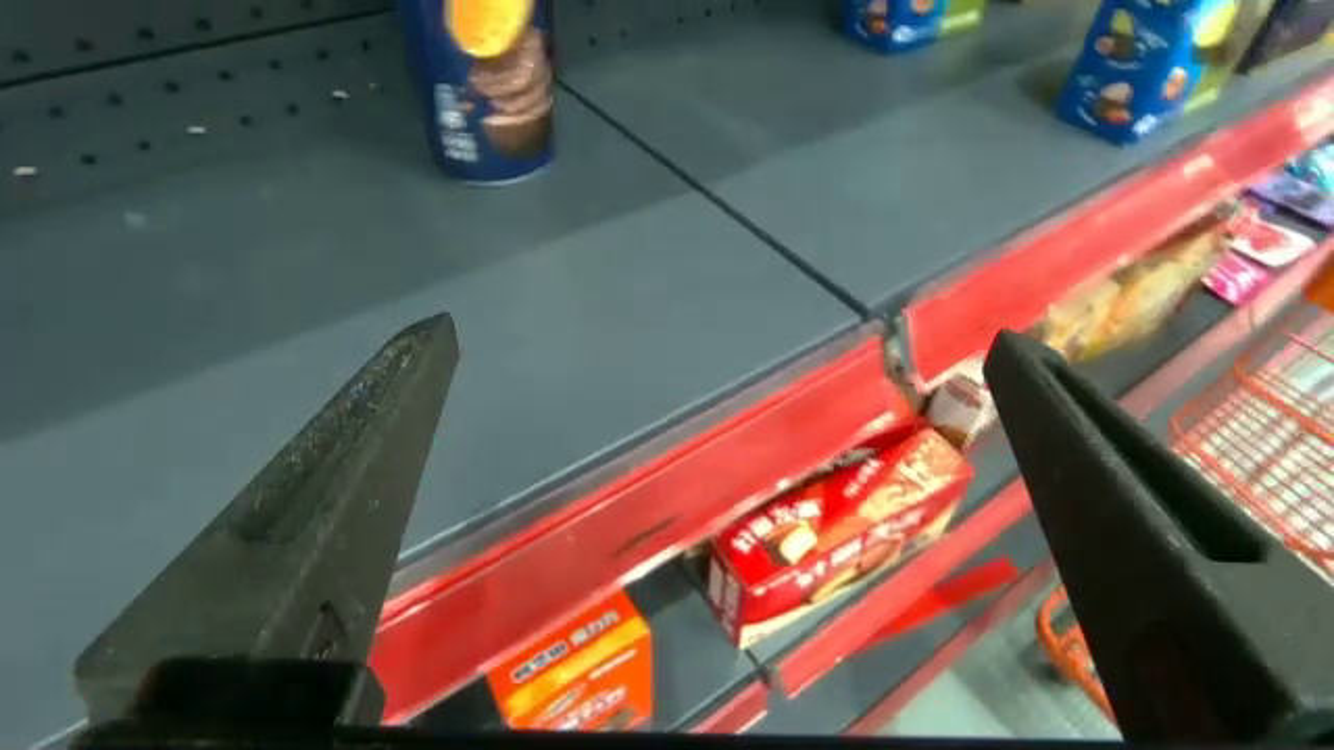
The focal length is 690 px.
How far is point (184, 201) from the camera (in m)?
0.324
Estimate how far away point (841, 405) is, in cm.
27.5
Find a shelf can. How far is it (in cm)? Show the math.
Pixel: (484, 94)
Opposite edges: (422, 92), (553, 92)
Size in the image = 553 - 422 = 131 px
Real size: about 5.8 cm
Distance from the camera = focal length * real size / size in the image = 690 * 5.8 / 131 = 30.5 cm
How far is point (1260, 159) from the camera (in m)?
0.414
